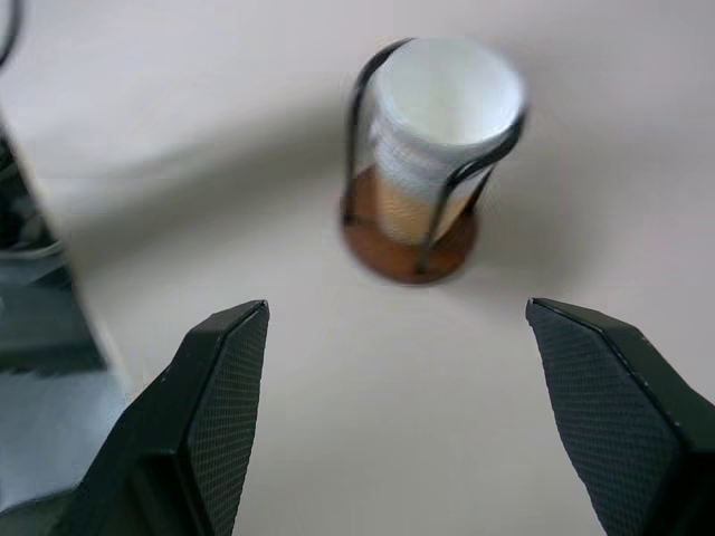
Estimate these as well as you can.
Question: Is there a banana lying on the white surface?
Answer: No, there isn't

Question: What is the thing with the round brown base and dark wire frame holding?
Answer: A cup is sitting in the holder with the round brown base and dark wire frame.

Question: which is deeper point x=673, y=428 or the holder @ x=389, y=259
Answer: the holder @ x=389, y=259

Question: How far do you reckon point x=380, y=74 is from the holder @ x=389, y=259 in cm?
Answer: 14 cm

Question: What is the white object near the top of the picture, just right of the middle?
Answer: A cup

